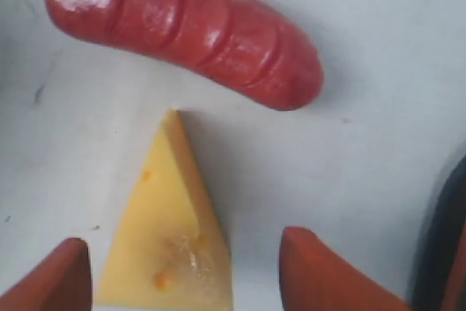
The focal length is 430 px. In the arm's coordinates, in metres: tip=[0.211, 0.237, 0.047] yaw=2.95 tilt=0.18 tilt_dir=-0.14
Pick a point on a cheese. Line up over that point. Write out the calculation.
Cheese: at (169, 259)
Spot straight below the gripper: (204, 208)
Offset right in the picture ≈ -0.011 m
Offset up in the picture ≈ -0.017 m
Picture right, in the arm's axes = (cos(yaw), sin(yaw)) = (cos(2.95), sin(2.95)) = (-0.982, 0.190)
Picture up, in the arm's axes = (-sin(yaw), cos(yaw)) = (-0.190, -0.982)
Move = offset right × picture right + offset up × picture up = -0.011 × (-0.982, 0.190) + (-0.017) × (-0.190, -0.982) = (0.014, 0.015) m
New position = tip + move = (0.211, 0.237) + (0.014, 0.015) = (0.225, 0.252) m
Distance to move = √(0.014² + 0.015²) = 0.021 m
Already lined up (within 0.02 m)? 0.021 ≥ 0.02, so no
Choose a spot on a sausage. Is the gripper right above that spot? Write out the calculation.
Sausage: at (167, 13)
Spot straight below the gripper: (204, 208)
Offset right in the picture ≈ -0.015 m
Offset up in the picture ≈ 0.065 m
Picture right, in the arm's axes = (cos(yaw), sin(yaw)) = (cos(2.95), sin(2.95)) = (-0.982, 0.190)
Picture up, in the arm's axes = (-sin(yaw), cos(yaw)) = (-0.190, -0.982)
Move = offset right × picture right + offset up × picture up = -0.015 × (-0.982, 0.190) + 0.065 × (-0.190, -0.982) = (0.002, -0.067) m
New position = tip + move = (0.211, 0.237) + (0.002, -0.067) = (0.213, 0.170) m
Distance to move = √(0.002² + (-0.067)²) = 0.067 m
Lined up (within 0.02 m)? 0.067 ≥ 0.02, so no
